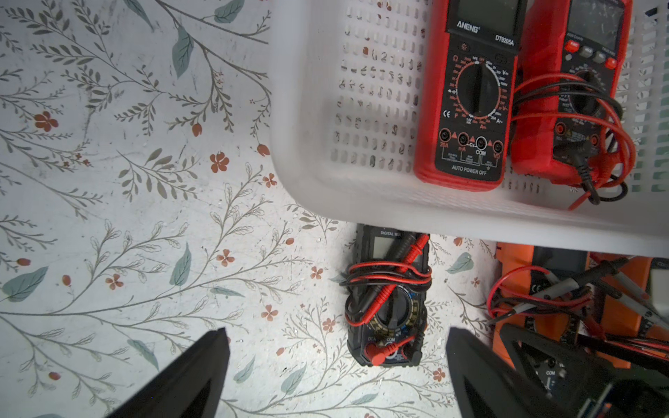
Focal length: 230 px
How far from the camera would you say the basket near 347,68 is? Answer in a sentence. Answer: From the viewpoint of this photo, the basket is 22 centimetres away.
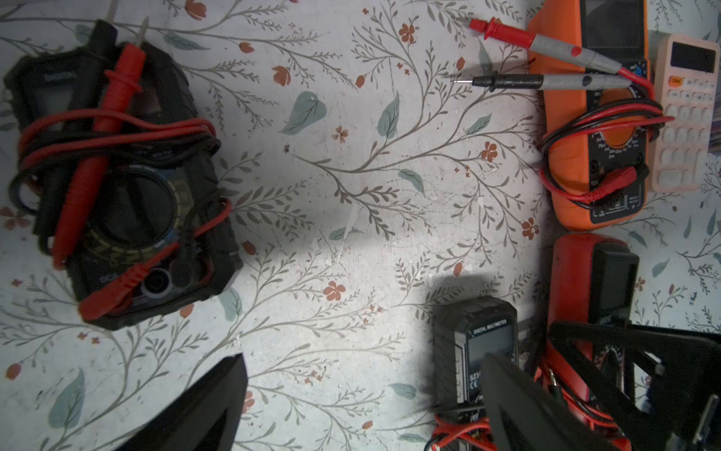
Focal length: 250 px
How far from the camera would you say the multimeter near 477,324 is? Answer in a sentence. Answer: From the viewpoint of this photo, the multimeter near 477,324 is 17 centimetres away.
